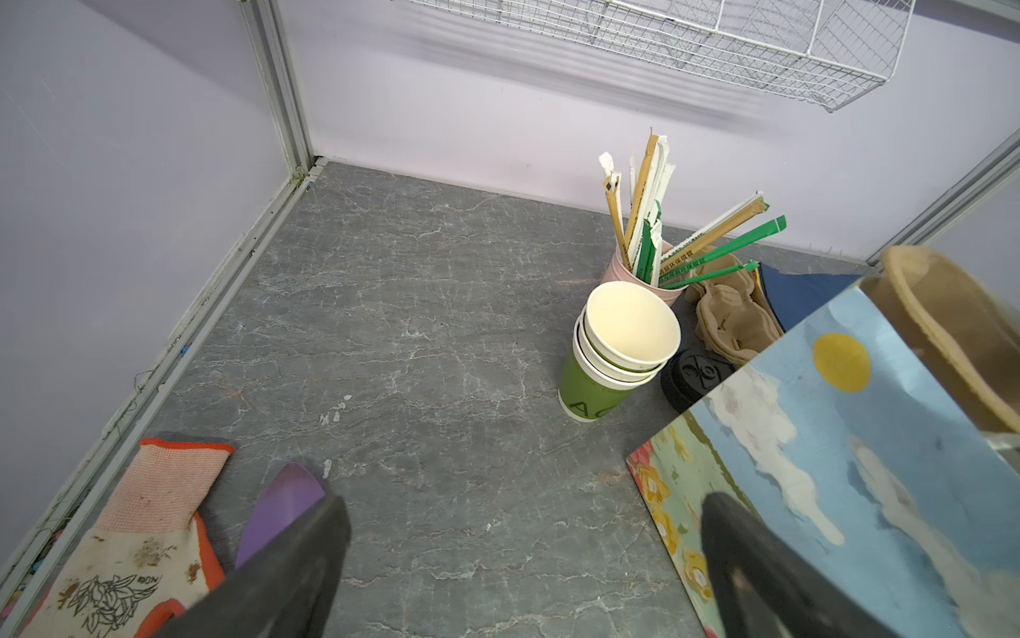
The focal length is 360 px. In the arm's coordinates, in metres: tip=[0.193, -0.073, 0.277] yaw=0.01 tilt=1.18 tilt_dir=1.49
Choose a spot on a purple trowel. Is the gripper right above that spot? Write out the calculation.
Purple trowel: at (292, 493)
Going straight down, the gripper lands at: (447, 604)
Offset right in the image ~ -0.141 m
Offset up in the image ~ 0.071 m
Image right, in the arm's axes = (cos(yaw), sin(yaw)) = (cos(0.01), sin(0.01)) = (1.000, 0.010)
Image up, in the arm's axes = (-sin(yaw), cos(yaw)) = (-0.010, 1.000)
Move = offset right * image right + offset up * image up = -0.141 * (1.000, 0.010) + 0.071 * (-0.010, 1.000) = (-0.142, 0.070) m
Goal = tip + move = (0.193, -0.073) + (-0.142, 0.070) = (0.051, -0.003) m
Length of the move = sqrt((-0.142)**2 + 0.070**2) = 0.158 m
Lined up (within 0.02 m)? 0.158 >= 0.02, so no
